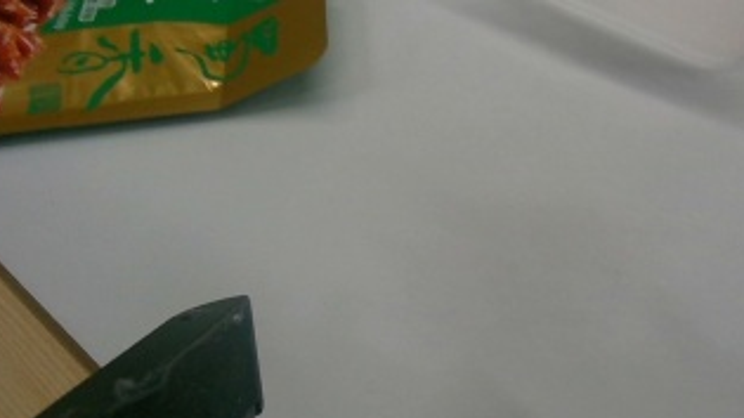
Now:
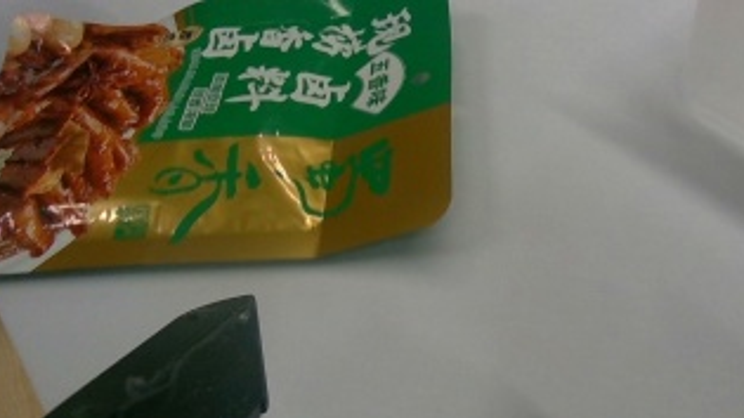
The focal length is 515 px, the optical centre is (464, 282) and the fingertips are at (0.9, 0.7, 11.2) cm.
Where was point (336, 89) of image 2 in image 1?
out of view
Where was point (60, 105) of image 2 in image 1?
out of view
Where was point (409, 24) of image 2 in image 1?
out of view
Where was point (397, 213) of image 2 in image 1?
[285, 64]
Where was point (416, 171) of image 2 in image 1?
[299, 32]
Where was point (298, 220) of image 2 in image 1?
[201, 85]
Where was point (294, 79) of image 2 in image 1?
out of view
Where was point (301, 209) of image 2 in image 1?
[202, 76]
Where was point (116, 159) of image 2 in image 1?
[21, 48]
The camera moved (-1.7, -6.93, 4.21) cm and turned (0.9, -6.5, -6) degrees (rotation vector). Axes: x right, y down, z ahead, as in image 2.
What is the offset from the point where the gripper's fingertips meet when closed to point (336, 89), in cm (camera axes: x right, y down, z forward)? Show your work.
Match in image 1: out of view, so can't triangulate
Depth ≈ 22.6 cm
Right of the camera = (x − centre x) × depth / focal length = (336 − 464) × 22.6 / 515 = -5.6 cm
Down from the camera = (y − centre y) × depth / focal length = (89 − 282) × 22.6 / 515 = -8.5 cm
Offset = (right, down, depth) − fingertips = (-5.6, -8.5, 22.6) − (0.9, 0.7, 11.2) = (-6.5, -9.2, 11.4) cm
If I closed now, would that point be between the fingertips? no
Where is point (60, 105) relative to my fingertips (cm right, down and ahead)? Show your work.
Match in image 1: out of view, so can't triangulate
Depth ≈ 22.9 cm
Right of the camera ≈ -18.2 cm
Down from the camera ≈ -8.0 cm
Offset = (right, down, depth) − fingertips = (-18.2, -8.0, 22.9) − (0.9, 0.7, 11.2) = (-19.1, -8.7, 11.7) cm
If I closed now, would that point be between the fingertips? no
